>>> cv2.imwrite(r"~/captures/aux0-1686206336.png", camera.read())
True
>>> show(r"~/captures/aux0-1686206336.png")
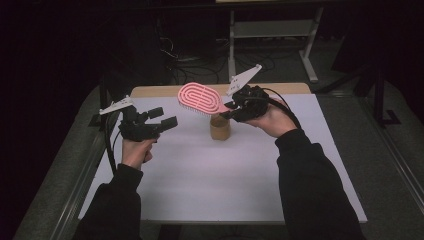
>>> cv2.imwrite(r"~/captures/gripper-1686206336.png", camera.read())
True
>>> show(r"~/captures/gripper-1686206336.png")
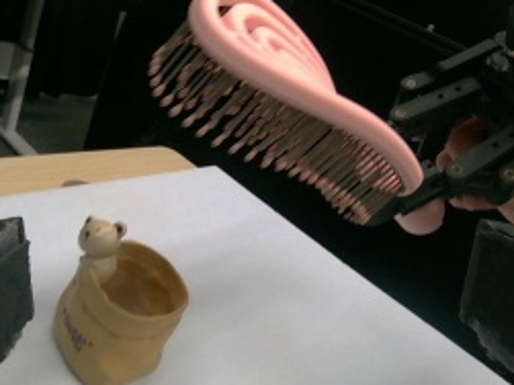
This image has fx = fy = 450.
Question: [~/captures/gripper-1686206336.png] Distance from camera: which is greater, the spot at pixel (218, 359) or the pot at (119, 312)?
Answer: I'd go with the spot at pixel (218, 359).

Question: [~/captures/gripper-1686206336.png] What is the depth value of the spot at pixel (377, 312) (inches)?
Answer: 21.9 inches or so.

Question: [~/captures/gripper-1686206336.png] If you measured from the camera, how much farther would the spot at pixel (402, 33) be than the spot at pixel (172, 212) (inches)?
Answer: Close to 28.8 inches.

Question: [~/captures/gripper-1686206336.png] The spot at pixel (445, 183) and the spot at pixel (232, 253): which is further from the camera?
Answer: The spot at pixel (232, 253) is the farther one.

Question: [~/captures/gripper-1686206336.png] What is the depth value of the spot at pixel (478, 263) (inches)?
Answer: About 3.5 inches.

